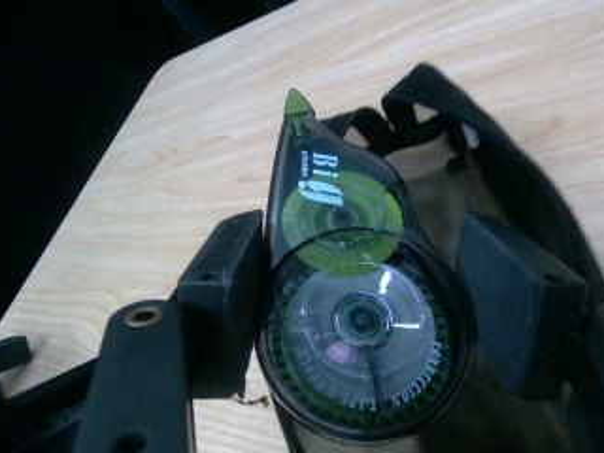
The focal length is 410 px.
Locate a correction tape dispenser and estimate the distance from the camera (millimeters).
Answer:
[346,302], 79 millimeters

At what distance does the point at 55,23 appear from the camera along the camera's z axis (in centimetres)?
83.6

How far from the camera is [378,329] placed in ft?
0.252

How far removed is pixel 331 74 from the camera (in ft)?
1.074

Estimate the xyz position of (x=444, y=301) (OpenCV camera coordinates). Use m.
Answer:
(0.028, 0.015, 0.079)

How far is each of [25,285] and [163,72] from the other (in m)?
0.324

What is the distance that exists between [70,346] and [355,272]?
1.048ft

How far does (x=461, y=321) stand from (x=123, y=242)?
0.345 metres

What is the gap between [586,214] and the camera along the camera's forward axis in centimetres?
16.2

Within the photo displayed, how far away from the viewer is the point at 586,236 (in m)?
0.157

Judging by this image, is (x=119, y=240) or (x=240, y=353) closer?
(x=240, y=353)

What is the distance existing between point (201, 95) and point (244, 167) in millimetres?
177

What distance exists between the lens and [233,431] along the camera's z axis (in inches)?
7.92

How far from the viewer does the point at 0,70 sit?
2.459 feet

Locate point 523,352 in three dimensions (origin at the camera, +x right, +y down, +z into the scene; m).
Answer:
(0.039, 0.022, 0.071)

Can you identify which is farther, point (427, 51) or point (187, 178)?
point (187, 178)

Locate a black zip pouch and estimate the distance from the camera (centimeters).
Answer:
(504, 178), 17.8 centimeters

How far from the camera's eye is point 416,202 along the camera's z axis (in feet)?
0.690

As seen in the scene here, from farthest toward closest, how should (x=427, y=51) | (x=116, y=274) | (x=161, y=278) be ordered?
(x=116, y=274)
(x=161, y=278)
(x=427, y=51)
